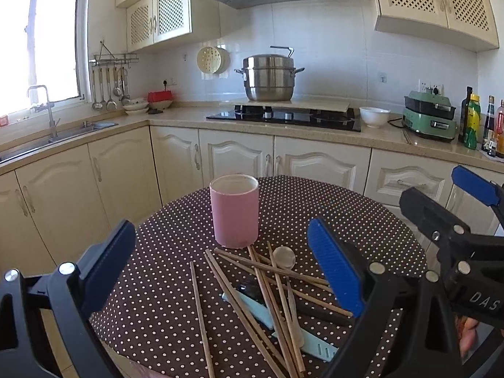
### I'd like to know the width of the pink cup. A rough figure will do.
75 mm

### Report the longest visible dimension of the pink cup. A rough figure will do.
130 mm

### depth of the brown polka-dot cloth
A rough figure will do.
224 mm

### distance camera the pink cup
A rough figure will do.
333 mm

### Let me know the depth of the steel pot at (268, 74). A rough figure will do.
1031 mm

